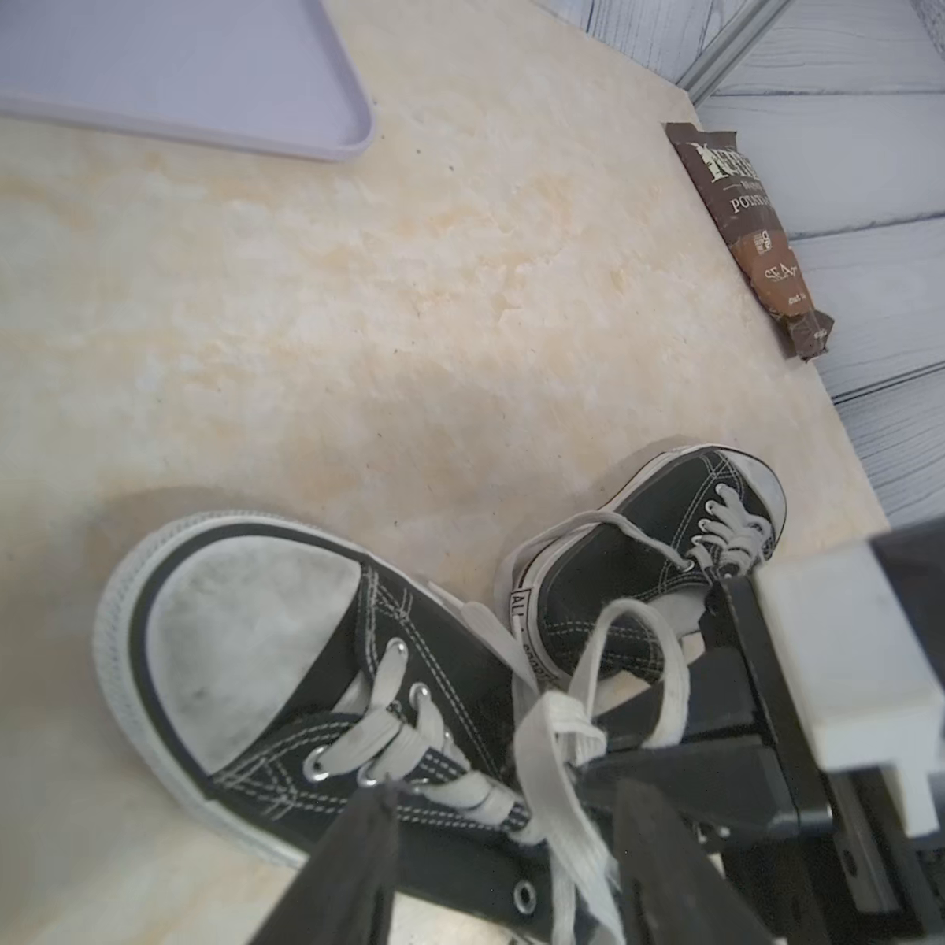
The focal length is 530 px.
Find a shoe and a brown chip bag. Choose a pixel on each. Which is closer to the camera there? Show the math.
Shoe: pixel (691, 523), depth ≈ 30.4 cm
Brown chip bag: pixel (723, 175), depth ≈ 57.8 cm
Compare the depths: 30.4 < 57.8
Closer to the camera: shoe
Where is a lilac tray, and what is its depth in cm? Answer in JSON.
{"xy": [235, 73], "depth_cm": 24.2}
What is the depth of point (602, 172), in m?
0.452
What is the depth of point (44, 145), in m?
0.185
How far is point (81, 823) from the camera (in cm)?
13.8
